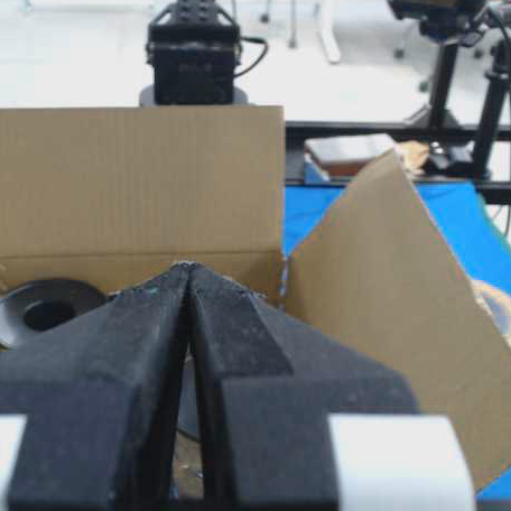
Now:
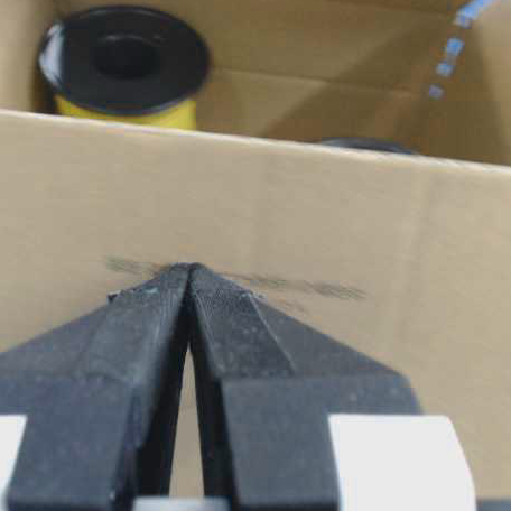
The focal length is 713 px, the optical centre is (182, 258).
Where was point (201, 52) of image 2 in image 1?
[99, 296]
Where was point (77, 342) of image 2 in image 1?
on the gripper
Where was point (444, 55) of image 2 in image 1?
[273, 276]
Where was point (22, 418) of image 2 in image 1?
on the gripper
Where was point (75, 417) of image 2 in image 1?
on the gripper
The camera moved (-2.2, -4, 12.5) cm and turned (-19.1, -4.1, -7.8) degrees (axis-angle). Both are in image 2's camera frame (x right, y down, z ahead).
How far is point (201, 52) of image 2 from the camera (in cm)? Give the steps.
Same point in image 1: (99, 296)
Lens distortion: small
With the camera's turn undone = (99, 296) rotated by (19.1, 4.1, 7.8) degrees = (161, 45)
Parallax in x = 161 - 201 = -40 px
Pixels from centre = 161 - 182 = -21 px
Depth = (focal length × move right - pixels from centre × move ahead) / parallax = (713 × (-2.2) - (-21) × 12.5) / (-40) = (-1568.6 - (-262.5)) / (-40) = -1306.1 / (-40) = 32.7 cm
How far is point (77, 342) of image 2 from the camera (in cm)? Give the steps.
Same point in image 1: it moves with the camera, so can't triangulate
Depth by eye ≈ 9.4 cm
